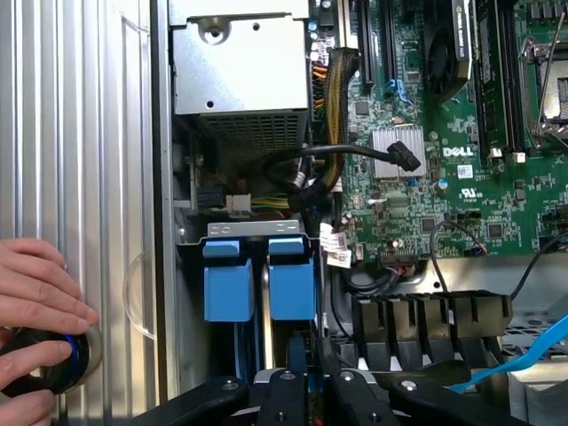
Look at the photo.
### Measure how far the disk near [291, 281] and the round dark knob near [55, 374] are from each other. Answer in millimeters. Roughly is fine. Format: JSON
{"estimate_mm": 237}

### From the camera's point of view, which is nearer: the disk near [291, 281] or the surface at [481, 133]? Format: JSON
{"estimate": "disk near [291, 281]"}

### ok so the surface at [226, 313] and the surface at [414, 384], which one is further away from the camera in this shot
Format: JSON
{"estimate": "surface at [226, 313]"}

